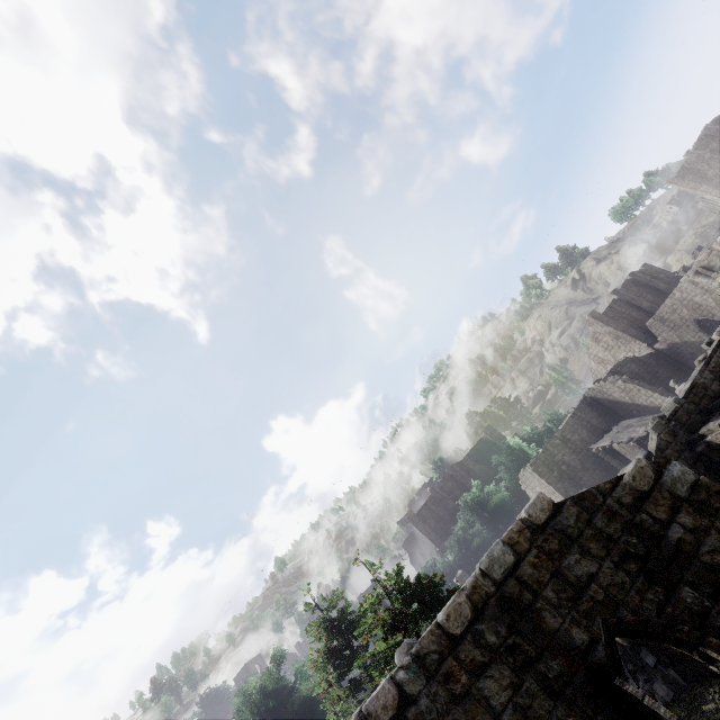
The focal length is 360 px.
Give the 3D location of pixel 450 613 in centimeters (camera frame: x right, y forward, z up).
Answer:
(153, 610, -430)

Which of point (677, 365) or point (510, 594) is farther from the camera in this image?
point (677, 365)

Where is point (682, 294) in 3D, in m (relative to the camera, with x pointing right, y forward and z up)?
(29.04, 32.44, 5.93)

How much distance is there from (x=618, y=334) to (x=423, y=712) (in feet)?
146

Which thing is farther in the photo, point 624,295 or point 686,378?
point 624,295

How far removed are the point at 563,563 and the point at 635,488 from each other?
2024 mm

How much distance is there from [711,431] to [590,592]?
10.2 meters

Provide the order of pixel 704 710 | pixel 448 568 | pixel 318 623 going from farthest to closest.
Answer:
pixel 448 568, pixel 318 623, pixel 704 710

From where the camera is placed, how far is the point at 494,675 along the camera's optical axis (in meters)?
5.65

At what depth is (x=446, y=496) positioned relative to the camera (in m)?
52.4

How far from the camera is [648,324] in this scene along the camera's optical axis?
3638 cm

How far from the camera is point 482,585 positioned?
6293 mm

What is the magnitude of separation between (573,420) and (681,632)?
3254cm

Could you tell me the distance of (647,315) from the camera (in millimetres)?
40656

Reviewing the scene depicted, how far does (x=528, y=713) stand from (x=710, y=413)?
13.7 m

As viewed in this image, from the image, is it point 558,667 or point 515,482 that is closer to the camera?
point 558,667

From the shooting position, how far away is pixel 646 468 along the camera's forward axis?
6.90m

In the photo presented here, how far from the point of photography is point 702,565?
6.03 m

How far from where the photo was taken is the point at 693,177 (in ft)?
234

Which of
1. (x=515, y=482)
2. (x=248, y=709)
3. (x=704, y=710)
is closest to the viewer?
(x=704, y=710)

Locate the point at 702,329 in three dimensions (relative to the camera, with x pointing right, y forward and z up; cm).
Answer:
(3149, 3309, 284)

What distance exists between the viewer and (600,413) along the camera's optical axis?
3438 centimetres

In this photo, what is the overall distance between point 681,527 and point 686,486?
0.77 m
